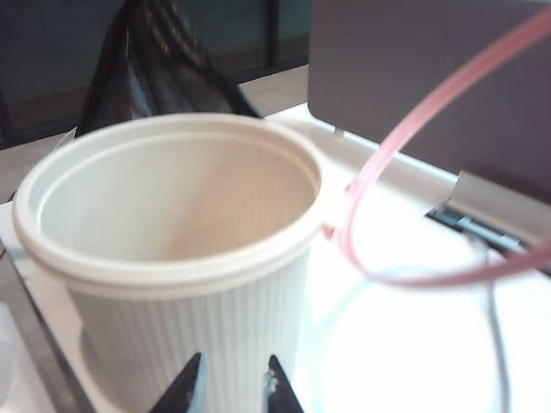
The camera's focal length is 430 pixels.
range to the point at 145,306:
270 millimeters.
foreground pick, the point at 530,409 vs the point at 330,18:
The point at 530,409.
camera range to the point at 529,157:
697 millimeters.
depth of the point at 518,137:
697 millimeters.
